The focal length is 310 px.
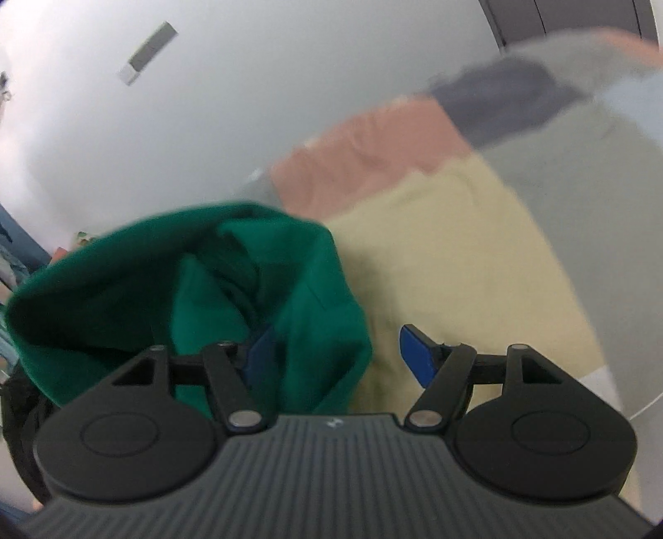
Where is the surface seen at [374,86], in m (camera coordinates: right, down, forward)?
(0.175, -0.794, 1.269)

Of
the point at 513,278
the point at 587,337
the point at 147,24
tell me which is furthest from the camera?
the point at 147,24

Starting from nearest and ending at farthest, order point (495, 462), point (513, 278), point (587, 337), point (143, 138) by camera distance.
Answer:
point (495, 462) → point (587, 337) → point (513, 278) → point (143, 138)

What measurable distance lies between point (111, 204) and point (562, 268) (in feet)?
6.457

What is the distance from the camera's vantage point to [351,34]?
43.13 inches

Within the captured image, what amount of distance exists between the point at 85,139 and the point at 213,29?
2.950 feet

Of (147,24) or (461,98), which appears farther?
(147,24)

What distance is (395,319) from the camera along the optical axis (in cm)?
21.6

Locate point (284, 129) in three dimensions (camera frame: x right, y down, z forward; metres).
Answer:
(-0.244, -0.607, 1.365)

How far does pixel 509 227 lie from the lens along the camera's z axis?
0.203 metres

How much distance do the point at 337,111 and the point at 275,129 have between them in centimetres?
30.5

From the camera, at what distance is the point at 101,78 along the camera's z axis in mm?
987

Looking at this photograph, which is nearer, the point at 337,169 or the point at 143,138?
the point at 337,169

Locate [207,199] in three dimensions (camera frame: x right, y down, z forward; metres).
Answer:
(-0.687, -0.316, 1.541)

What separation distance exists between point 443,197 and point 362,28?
1.250 metres

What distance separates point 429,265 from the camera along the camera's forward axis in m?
0.228

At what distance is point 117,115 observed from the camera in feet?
3.739

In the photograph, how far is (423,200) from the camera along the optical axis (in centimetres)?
27.3

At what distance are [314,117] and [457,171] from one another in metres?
1.239

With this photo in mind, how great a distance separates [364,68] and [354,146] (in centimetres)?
110.4

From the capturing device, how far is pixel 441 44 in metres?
1.137

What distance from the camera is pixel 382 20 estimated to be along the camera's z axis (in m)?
1.054
